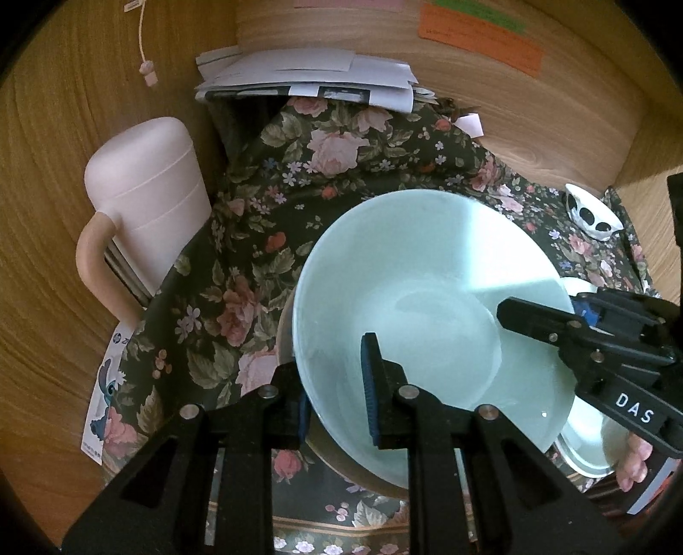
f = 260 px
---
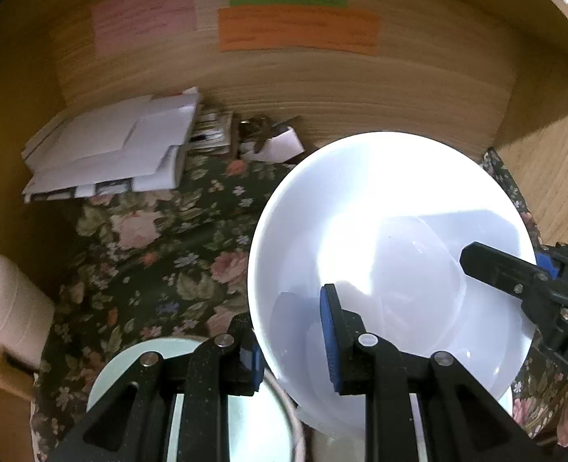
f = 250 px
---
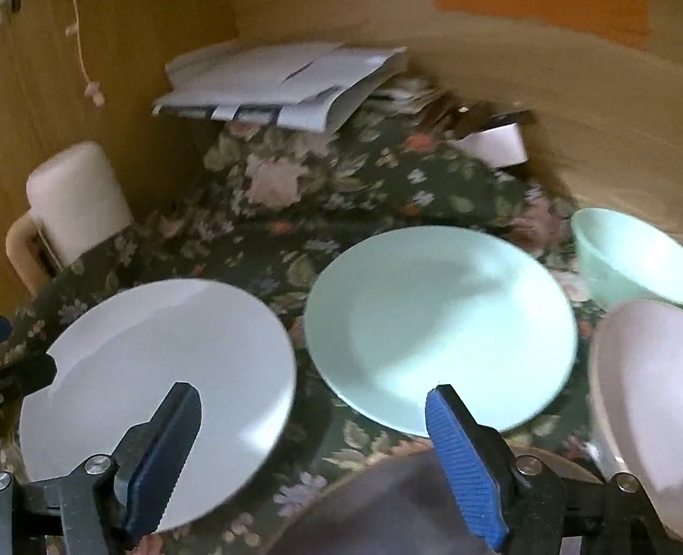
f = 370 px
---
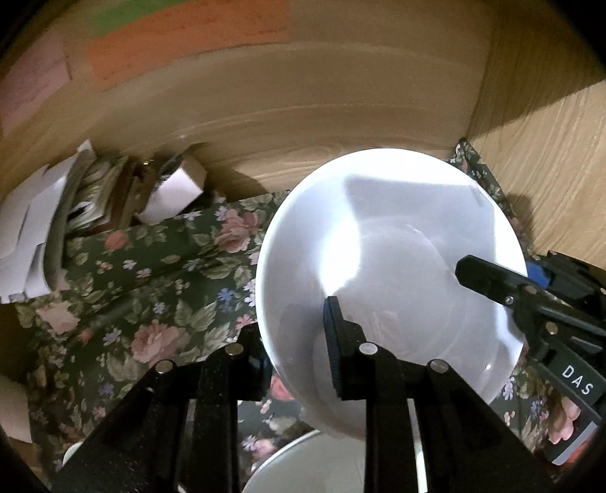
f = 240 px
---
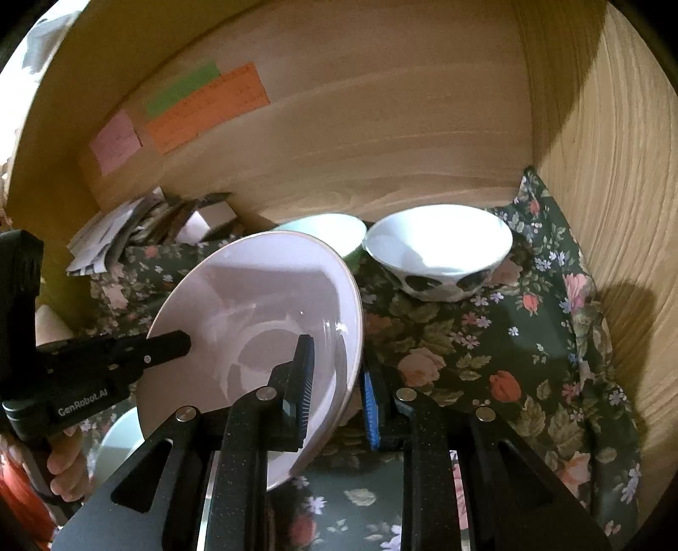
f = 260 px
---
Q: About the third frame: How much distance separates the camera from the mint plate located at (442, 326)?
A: 9.8 inches
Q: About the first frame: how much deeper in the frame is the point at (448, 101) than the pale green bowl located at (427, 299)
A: 5.4 inches
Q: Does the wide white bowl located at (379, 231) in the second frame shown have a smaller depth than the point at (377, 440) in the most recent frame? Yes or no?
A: no
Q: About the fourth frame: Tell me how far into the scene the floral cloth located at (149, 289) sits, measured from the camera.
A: 8.5 inches
